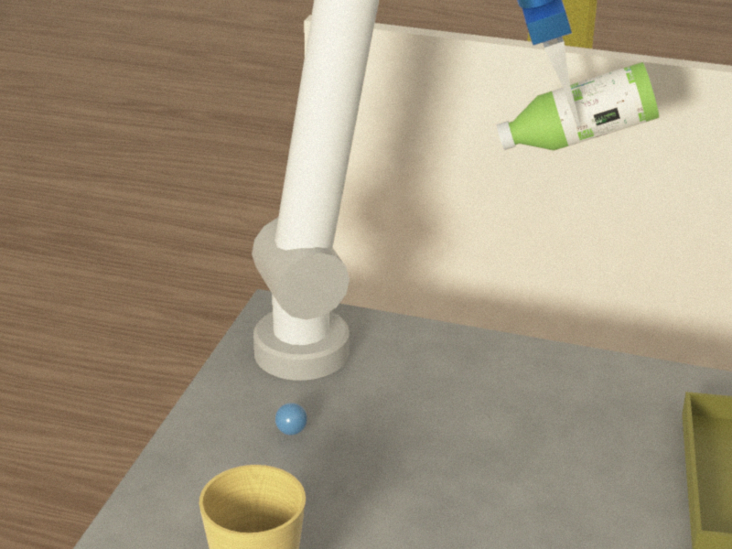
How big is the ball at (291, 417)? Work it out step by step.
Actual size ≈ 3.1 cm
Opposite edges: (291, 403), (291, 434)
Size in the image = 434 - 403 = 31 px
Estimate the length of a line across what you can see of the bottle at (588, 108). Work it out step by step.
Actual size ≈ 16.9 cm
Opposite edges: (499, 137), (651, 89)
Size in the image = √((651 - 499)² + (137 - 89)²) = 159 px
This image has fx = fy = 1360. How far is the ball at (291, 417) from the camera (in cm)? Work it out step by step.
Depth = focal length · actual size / size in the image = 1360 · 3.1 / 31 = 136.0 cm
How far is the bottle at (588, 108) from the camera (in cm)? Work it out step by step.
Depth = focal length · actual size / size in the image = 1360 · 16.9 / 159 = 144.6 cm
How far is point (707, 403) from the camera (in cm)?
140.8
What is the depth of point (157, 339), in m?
2.779
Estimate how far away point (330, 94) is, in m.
1.329
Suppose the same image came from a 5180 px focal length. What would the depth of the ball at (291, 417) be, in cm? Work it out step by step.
Depth = focal length · actual size / size in the image = 5180 · 3.1 / 31 = 518.0 cm
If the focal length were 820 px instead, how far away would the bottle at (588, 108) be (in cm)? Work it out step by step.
Depth = focal length · actual size / size in the image = 820 · 16.9 / 159 = 87.2 cm
